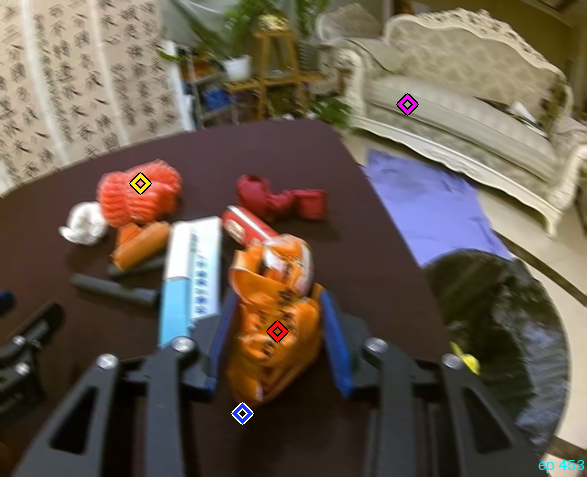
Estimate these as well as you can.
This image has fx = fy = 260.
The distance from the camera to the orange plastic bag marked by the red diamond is 97 millimeters.
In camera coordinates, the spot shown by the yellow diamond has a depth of 185 millimeters.
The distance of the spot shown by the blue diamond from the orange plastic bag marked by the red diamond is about 58 millimeters.
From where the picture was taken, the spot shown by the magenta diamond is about 1245 millimeters away.
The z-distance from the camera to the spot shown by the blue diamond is 109 millimeters.
